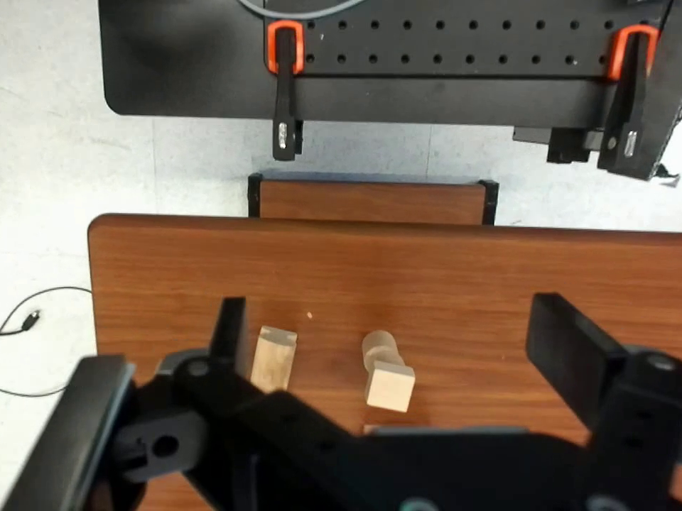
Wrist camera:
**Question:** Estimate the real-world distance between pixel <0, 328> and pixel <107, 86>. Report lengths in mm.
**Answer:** 1130

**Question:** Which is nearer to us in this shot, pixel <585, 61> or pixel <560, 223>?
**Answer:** pixel <585, 61>

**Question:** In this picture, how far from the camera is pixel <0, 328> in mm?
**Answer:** 1287

